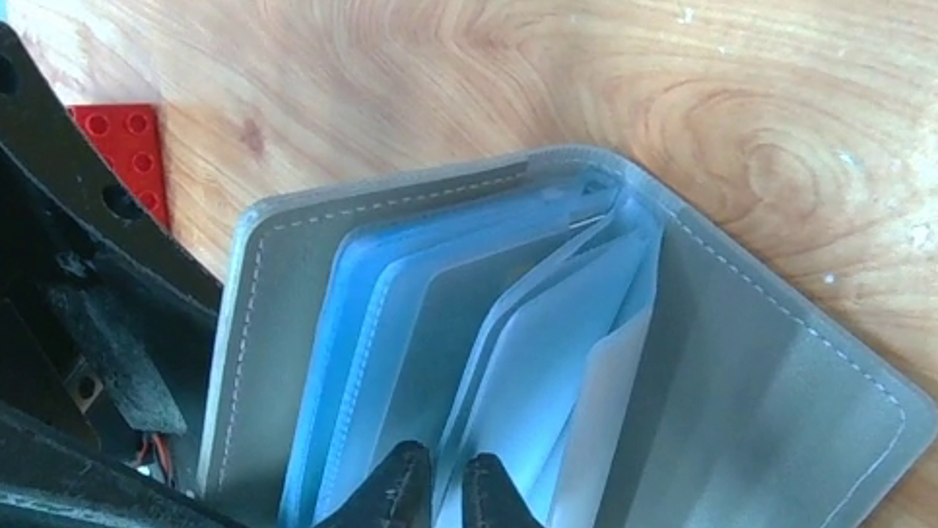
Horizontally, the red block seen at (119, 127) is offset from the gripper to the left.
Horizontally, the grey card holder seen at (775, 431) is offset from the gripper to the right.
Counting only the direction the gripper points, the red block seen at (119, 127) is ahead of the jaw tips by 215 mm.
